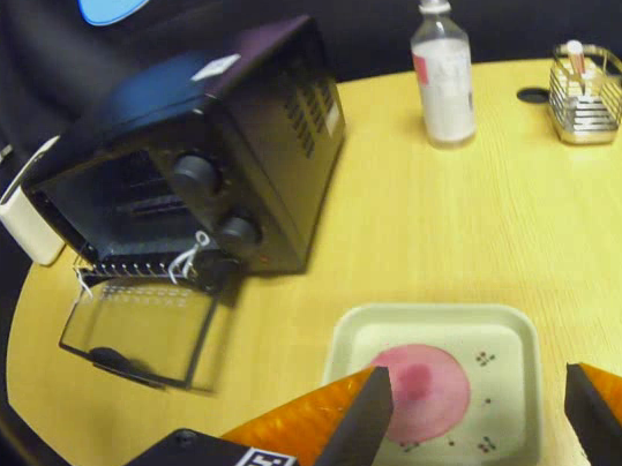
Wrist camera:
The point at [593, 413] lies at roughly 0.08 m from the camera.
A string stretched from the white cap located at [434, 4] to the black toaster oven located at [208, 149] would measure 0.26 m.
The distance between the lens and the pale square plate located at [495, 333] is 0.24 m.
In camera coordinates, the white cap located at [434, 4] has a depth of 0.29 m.
